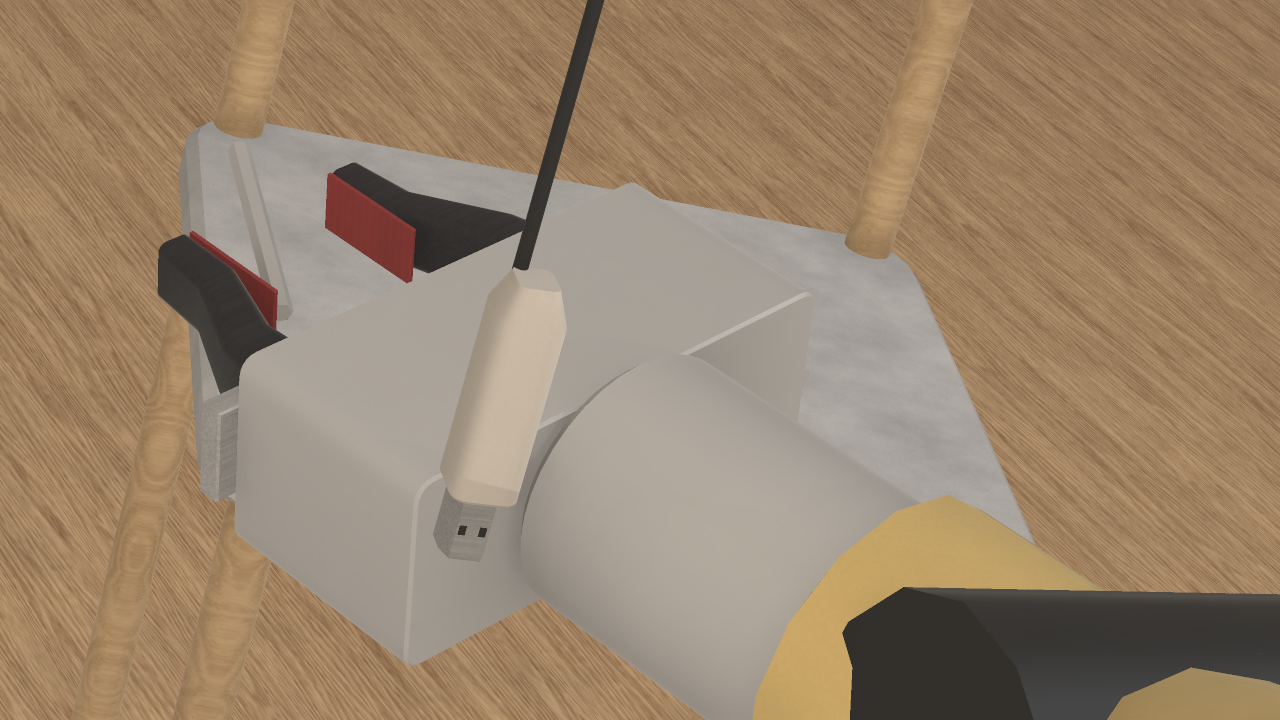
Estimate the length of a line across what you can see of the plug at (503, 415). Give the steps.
Real size ≈ 1.4 cm
Opposite edges: (458, 402), (538, 425)
Size in pixels = √((538 - 458)² + (425 - 402)²) = 83 px
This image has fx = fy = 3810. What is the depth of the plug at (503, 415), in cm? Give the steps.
Depth = focal length × real size / size in pixels = 3810 × 1.4 / 83 = 64.3 cm
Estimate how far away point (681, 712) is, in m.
2.64
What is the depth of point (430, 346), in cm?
79.8
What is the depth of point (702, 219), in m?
2.23
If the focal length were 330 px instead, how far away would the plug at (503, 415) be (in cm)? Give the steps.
Depth = focal length × real size / size in pixels = 330 × 1.4 / 83 = 5.6 cm
